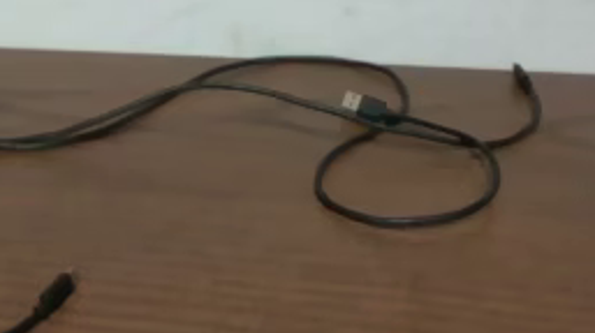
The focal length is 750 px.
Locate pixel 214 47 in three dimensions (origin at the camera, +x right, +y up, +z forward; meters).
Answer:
(-0.068, 0.097, 0.616)

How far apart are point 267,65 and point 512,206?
245 millimetres

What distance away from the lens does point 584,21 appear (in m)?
0.597

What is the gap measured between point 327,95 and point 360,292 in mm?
221

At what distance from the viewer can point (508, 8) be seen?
593 mm

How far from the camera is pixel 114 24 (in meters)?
0.609

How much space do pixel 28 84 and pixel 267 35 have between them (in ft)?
0.619

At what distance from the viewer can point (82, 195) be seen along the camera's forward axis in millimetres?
433

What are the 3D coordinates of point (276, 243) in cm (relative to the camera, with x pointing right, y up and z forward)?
(-1.1, -4.1, 40.2)

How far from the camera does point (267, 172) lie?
46.5cm

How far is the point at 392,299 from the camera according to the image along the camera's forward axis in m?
0.369

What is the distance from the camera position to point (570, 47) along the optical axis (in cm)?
60.7

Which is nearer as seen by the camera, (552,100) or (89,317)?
(89,317)

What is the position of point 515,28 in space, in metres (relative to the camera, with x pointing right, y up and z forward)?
(0.172, 0.109, 0.600)

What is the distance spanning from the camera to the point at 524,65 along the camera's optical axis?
61.6cm

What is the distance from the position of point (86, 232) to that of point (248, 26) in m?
0.262

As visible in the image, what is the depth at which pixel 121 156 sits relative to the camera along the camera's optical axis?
1.557 feet

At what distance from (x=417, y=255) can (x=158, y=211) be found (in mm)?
145

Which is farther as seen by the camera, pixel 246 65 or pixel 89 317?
pixel 246 65

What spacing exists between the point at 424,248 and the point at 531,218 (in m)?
0.073
